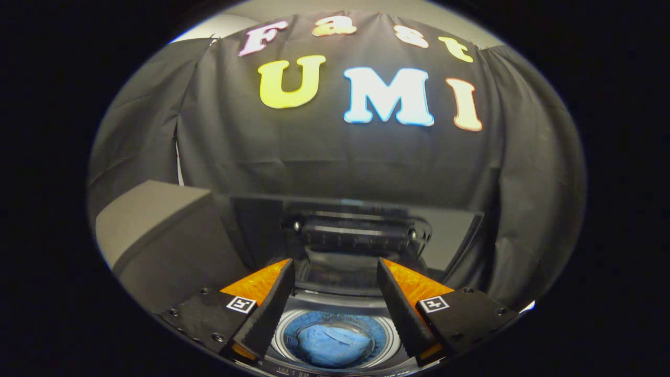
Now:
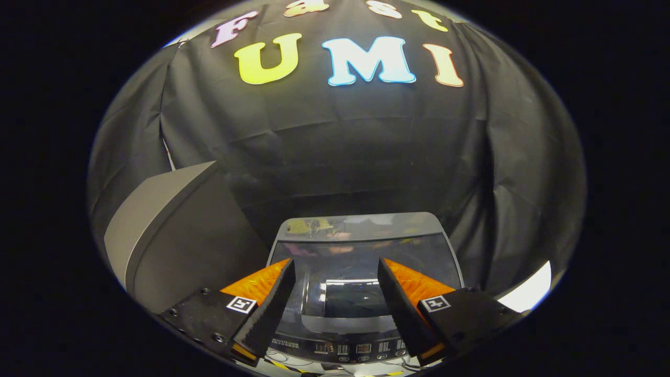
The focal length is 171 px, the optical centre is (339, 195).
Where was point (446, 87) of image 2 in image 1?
[463, 131]
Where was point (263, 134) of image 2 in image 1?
[271, 162]
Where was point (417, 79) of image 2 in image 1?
[435, 122]
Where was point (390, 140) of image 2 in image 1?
[397, 187]
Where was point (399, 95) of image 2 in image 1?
[414, 138]
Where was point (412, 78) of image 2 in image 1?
[430, 121]
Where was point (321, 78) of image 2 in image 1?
[338, 112]
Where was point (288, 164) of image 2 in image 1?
[290, 197]
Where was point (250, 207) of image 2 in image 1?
[246, 230]
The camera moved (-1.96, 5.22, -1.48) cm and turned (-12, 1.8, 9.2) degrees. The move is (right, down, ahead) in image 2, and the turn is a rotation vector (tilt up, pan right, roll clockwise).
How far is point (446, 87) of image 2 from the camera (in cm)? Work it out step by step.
Same point in image 1: (463, 131)
Lens distortion: too large to triangulate
Depth by eye ≈ 50.3 cm
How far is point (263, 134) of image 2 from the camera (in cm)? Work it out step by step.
Same point in image 1: (271, 162)
Lens distortion: too large to triangulate
Depth by eye ≈ 66.8 cm
